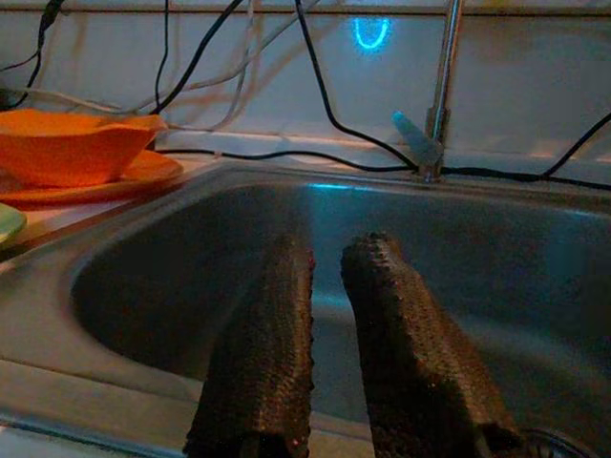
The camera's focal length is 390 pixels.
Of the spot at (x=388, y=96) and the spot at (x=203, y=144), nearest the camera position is the spot at (x=388, y=96).
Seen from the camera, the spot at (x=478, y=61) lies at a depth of 44 cm.
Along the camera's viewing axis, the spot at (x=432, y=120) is 44 cm out.
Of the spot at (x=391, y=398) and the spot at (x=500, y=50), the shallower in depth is the spot at (x=391, y=398).
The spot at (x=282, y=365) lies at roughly 6 cm from the camera.
